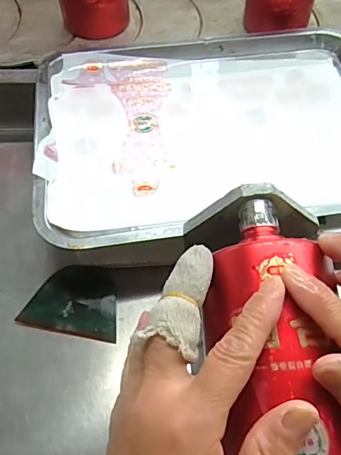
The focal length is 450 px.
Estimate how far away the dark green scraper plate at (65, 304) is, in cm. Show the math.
Opposite edges: (14, 319), (116, 318)
Real size ≈ 8.6 cm
Size in the image = √((116 − 14)² + (319 − 318)²) = 102 px
Depth = focal length × real size ÷ size in the image = 450 × 8.6 ÷ 102 = 37.9 cm
